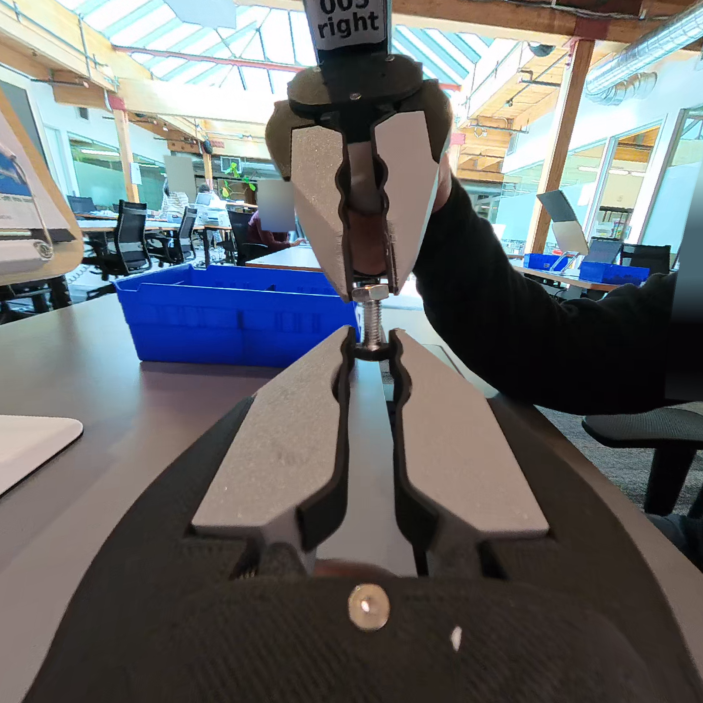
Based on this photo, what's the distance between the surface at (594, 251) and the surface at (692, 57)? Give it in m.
2.93
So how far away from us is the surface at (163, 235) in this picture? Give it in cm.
432
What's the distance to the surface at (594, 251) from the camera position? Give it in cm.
250
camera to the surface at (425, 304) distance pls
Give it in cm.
33
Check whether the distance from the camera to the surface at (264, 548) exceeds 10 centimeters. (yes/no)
No.
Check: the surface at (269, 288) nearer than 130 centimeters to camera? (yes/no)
Yes.
